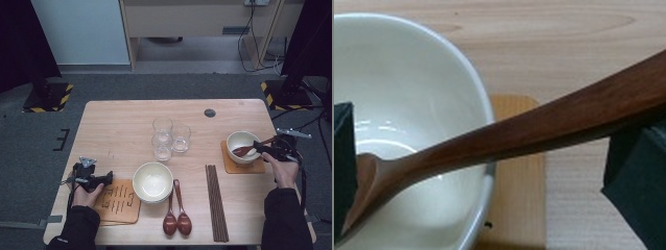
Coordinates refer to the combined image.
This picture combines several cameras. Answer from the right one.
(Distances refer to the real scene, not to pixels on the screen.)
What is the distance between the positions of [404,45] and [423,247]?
8.2 cm

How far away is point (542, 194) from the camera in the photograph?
0.588 feet

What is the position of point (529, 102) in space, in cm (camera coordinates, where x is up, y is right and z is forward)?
(1.2, 1.4, 20.3)

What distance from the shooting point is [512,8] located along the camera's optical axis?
242mm

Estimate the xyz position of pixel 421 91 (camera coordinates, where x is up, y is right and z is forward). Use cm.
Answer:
(1.4, -3.3, 16.2)

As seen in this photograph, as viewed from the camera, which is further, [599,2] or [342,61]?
[599,2]

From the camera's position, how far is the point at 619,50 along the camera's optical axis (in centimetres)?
22.0

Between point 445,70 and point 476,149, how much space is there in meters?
0.060

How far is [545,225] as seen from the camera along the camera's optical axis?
175mm

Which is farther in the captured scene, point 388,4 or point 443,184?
point 388,4

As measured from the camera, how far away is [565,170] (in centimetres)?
18.7

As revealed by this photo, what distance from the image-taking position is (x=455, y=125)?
15.7cm

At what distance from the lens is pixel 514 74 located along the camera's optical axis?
0.216 meters

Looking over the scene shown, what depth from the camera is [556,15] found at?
0.236 metres

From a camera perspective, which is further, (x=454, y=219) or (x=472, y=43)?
(x=472, y=43)

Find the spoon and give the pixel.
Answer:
(571,111)

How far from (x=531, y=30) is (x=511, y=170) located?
0.293 ft

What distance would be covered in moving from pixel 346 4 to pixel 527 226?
0.188 metres
